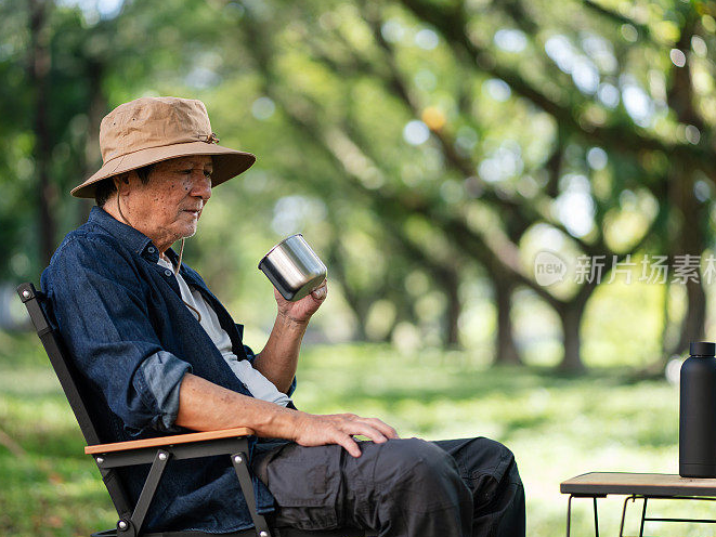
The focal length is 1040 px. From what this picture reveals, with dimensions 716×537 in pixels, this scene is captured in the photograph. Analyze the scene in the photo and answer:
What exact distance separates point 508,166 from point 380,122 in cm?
339

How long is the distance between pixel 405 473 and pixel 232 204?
1185 inches

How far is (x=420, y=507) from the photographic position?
8.45 feet

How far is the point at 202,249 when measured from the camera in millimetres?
35418

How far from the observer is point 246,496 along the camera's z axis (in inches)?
108

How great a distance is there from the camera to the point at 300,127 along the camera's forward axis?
24.0 metres

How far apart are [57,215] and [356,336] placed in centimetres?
2470

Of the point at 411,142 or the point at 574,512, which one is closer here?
the point at 574,512

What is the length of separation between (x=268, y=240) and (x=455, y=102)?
13326mm

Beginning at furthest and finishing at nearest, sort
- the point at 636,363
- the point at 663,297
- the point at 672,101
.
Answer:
the point at 636,363
the point at 663,297
the point at 672,101

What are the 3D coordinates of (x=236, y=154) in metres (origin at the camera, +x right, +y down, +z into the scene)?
(-0.40, -0.37, 3.38)

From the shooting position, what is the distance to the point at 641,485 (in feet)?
9.22

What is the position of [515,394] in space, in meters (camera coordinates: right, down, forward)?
(2.48, 1.99, 16.39)

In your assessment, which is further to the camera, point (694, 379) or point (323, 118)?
point (323, 118)

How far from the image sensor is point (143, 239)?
10.4 ft

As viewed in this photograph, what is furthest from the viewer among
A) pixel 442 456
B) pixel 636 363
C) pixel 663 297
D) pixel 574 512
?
pixel 636 363

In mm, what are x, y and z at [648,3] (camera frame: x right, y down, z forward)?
(2505, -2286, 8981)

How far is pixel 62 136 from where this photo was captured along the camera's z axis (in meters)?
18.3

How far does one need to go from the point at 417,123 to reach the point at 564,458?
1549cm

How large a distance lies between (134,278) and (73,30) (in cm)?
1415

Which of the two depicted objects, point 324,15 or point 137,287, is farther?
point 324,15

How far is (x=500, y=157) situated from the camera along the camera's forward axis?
24795 millimetres

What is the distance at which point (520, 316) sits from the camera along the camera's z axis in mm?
57120
